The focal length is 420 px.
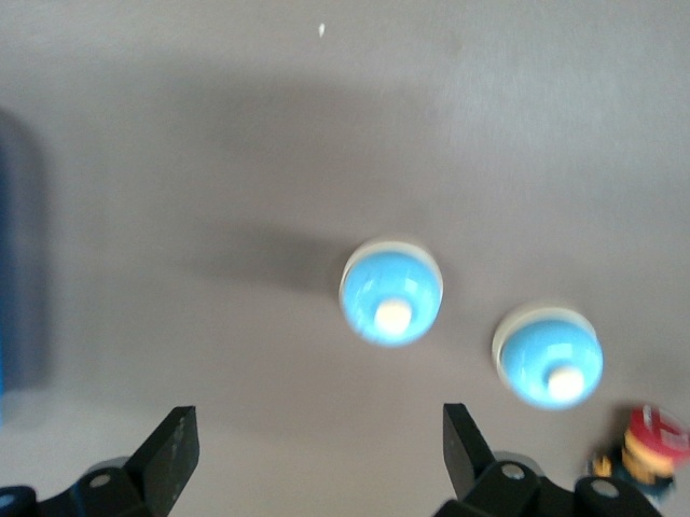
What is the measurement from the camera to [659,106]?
0.22 metres

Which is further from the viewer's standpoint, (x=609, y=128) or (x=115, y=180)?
(x=115, y=180)

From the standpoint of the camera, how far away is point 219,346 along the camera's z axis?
29.8 centimetres

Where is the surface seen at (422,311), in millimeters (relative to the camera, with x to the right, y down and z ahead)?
(41, 29, 231)

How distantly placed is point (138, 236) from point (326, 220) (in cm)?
12.6

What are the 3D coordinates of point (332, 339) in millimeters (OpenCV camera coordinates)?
(-10, 55, 289)

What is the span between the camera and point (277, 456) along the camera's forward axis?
0.33 m

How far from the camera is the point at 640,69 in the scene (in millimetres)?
216

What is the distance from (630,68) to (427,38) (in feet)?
0.35

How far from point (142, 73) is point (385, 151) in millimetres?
147

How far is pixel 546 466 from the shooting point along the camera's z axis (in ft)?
1.02

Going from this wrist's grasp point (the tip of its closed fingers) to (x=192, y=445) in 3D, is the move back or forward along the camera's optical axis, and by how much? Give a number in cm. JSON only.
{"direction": "back", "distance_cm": 1.9}

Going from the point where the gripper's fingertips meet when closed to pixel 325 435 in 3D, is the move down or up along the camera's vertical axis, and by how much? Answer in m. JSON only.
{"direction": "down", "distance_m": 0.075}

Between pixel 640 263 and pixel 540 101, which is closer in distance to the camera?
pixel 540 101

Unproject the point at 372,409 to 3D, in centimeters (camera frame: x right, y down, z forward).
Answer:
(1.8, 11.0, 30.6)

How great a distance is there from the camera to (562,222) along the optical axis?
247 millimetres

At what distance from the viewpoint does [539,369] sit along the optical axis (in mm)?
242

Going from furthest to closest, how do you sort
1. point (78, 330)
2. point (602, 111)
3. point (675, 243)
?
point (78, 330) → point (675, 243) → point (602, 111)

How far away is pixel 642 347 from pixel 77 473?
1.491ft

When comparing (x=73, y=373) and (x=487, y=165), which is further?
(x=73, y=373)

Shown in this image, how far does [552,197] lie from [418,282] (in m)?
0.10

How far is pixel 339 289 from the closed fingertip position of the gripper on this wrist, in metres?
0.12

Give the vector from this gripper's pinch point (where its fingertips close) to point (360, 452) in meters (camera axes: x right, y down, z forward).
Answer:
(0.021, 0.090, 0.158)

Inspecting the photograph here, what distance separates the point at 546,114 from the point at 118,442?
0.39 meters

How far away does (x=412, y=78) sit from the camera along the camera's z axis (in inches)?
8.94

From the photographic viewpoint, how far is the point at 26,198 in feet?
0.89

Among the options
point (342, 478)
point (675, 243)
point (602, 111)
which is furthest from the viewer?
point (342, 478)
